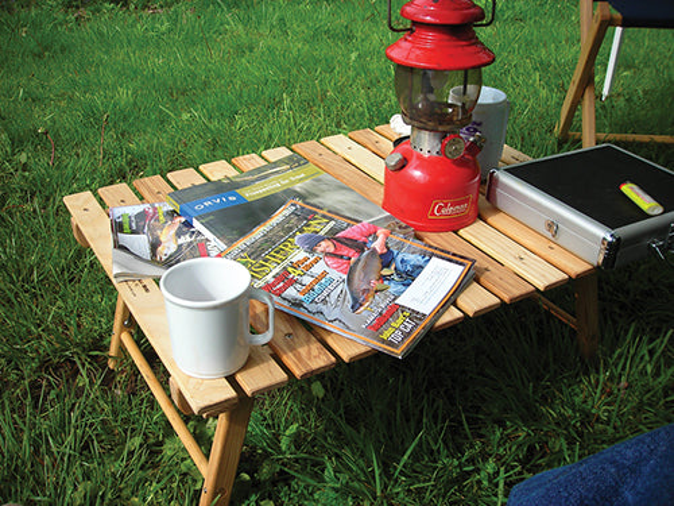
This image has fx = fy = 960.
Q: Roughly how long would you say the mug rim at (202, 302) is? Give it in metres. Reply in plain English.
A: It's about 0.082m long.
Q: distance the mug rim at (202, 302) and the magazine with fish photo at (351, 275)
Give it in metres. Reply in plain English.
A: 0.209m
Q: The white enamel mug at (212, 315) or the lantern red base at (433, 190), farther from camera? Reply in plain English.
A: The more distant is the lantern red base.
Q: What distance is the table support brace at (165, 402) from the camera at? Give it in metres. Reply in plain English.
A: Maybe 1.095m.
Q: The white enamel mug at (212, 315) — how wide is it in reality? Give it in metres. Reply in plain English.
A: My estimate is 0.097m.
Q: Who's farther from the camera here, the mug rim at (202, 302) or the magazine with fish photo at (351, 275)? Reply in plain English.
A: The magazine with fish photo, by depth.
